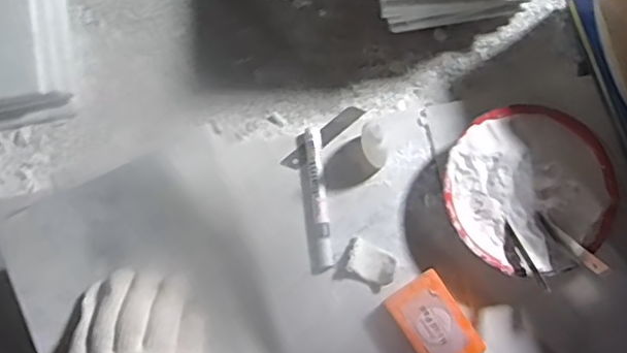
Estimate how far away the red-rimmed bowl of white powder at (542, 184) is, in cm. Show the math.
Opposite edges: (543, 106), (543, 287)
Actual size ≈ 18.1 cm
Size in the image = 287 - 106 = 181 px
Focal length ≈ 600 px
Depth = focal length × actual size / size in the image = 600 × 18.1 / 181 = 60.0 cm
